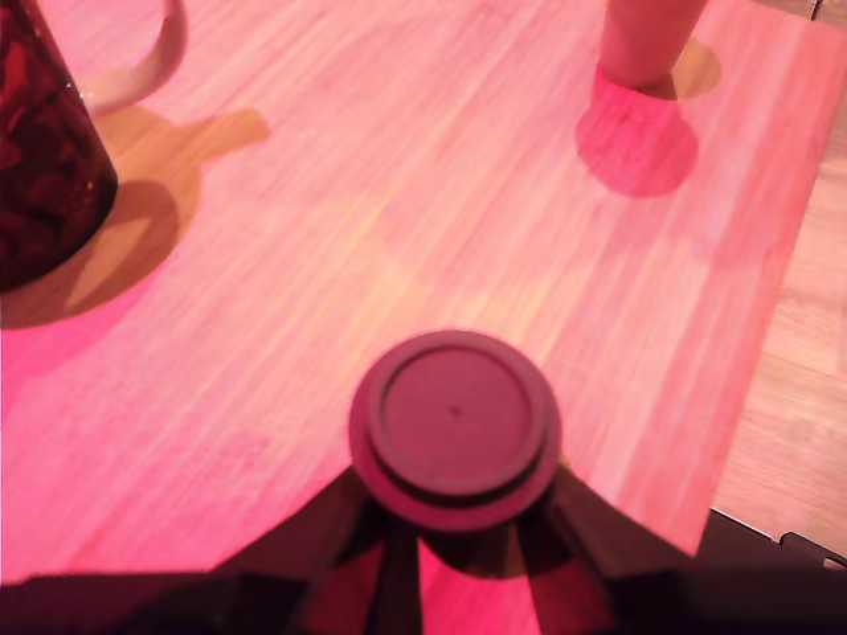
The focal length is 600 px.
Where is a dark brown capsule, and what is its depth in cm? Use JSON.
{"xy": [457, 423], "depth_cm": 9.8}
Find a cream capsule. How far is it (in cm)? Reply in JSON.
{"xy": [645, 40], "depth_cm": 18.2}
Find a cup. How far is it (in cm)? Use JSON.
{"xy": [40, 147], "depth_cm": 13.8}
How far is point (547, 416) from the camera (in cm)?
10.0
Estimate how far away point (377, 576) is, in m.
0.105
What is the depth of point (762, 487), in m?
0.872
